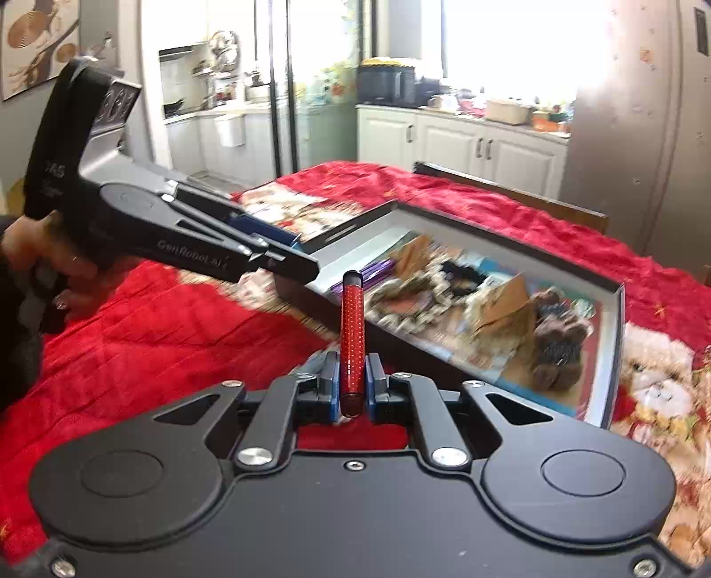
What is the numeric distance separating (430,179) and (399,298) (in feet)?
1.241

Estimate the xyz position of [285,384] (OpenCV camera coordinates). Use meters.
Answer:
(-0.019, 0.030, 0.089)

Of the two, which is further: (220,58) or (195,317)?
(220,58)

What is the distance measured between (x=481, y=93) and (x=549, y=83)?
46.7 centimetres

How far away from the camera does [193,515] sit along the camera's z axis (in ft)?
0.121

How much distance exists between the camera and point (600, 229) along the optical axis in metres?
0.486

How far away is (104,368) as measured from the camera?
0.789 feet

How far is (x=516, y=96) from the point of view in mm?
1590

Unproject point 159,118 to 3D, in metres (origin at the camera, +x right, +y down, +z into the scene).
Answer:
(-0.854, -0.710, 1.151)

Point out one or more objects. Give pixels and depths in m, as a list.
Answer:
- furry brown hair clip (556, 351): 0.214 m
- red glittery tube (351, 338): 0.135 m

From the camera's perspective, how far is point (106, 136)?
0.448ft

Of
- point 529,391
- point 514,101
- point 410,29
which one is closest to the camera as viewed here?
point 529,391

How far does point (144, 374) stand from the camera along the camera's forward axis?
241 millimetres

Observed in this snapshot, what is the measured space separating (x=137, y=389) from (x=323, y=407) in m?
0.231

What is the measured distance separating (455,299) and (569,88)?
1.913 metres

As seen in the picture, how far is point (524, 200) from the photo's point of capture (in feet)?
2.006

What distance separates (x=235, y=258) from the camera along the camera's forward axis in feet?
0.525

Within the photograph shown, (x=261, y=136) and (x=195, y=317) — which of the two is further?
(x=261, y=136)
